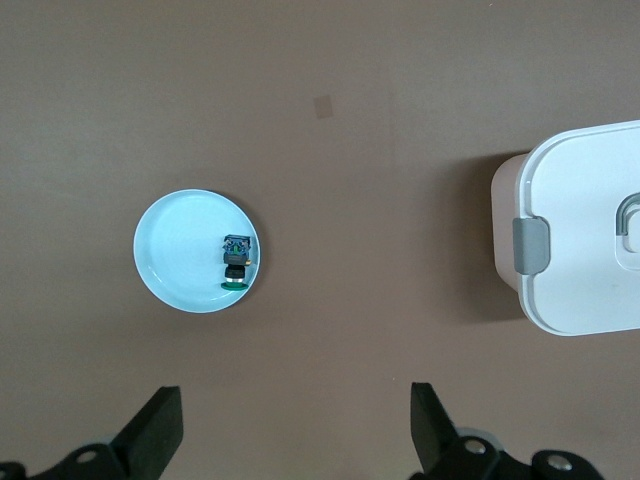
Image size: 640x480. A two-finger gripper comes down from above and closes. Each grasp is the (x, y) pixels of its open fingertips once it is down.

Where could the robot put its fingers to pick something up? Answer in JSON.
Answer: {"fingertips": [[218, 250], [266, 233]]}

